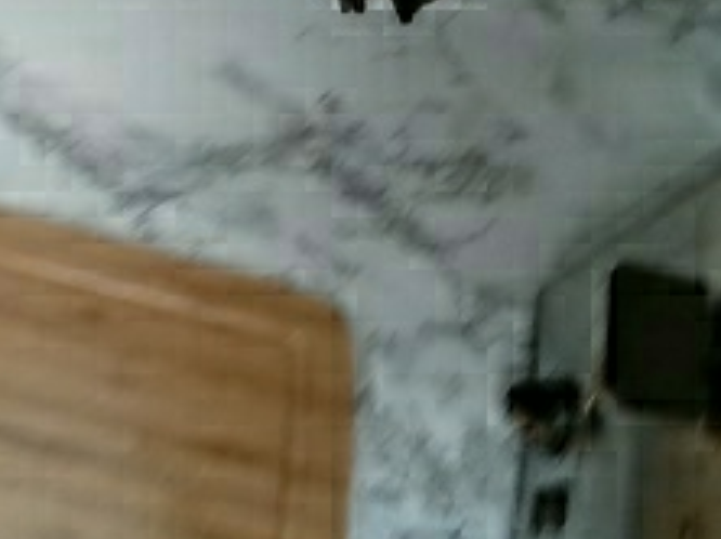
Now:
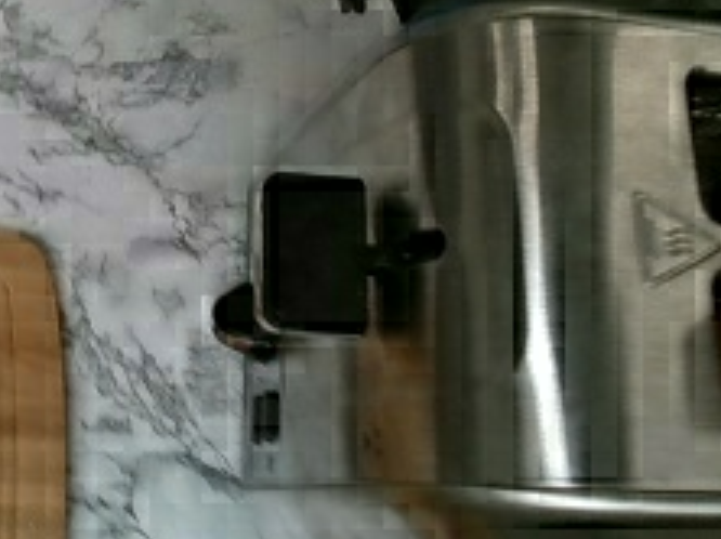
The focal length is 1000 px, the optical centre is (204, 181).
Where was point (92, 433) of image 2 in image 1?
[367, 498]
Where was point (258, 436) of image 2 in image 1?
[538, 526]
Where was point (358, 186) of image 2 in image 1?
[698, 288]
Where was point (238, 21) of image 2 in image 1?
[537, 133]
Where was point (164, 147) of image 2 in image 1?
[455, 241]
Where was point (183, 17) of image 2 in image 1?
[485, 125]
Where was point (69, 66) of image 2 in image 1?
[376, 158]
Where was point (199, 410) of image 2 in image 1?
[473, 494]
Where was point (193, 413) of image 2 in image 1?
[466, 495]
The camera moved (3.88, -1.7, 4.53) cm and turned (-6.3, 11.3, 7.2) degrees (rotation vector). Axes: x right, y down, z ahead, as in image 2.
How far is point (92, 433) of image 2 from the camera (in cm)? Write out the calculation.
In image 1: (367, 498)
Lens distortion: small
Without the rotation = (367, 498) rotated by (6.3, -11.3, -7.2) degrees = (197, 367)
Parallax in x = 197 - 92 = 105 px
Pixels from centre = 197 - 204 = -7 px
Depth = (focal length * move right - pixels from centre * move ahead) / parallax = (1000 * 3.88 - (-7) * 4.53) / 105 = (3880 - (-31.71)) / 105 = 3911.71 / 105 = 37.3 cm
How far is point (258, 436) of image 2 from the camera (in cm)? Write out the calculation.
In image 1: (538, 526)
Lens distortion: small
Without the rotation = (538, 526) rotated by (6.3, -11.3, -7.2) degrees = (354, 365)
Parallax in x = 354 - 258 = 96 px
Pixels from centre = 354 - 204 = 150 px
Depth = (focal length * move right - pixels from centre * move ahead) / parallax = (1000 * 3.88 - 150 * 4.53) / 96 = (3880 - 679.5) / 96 = 3200.5 / 96 = 33.3 cm
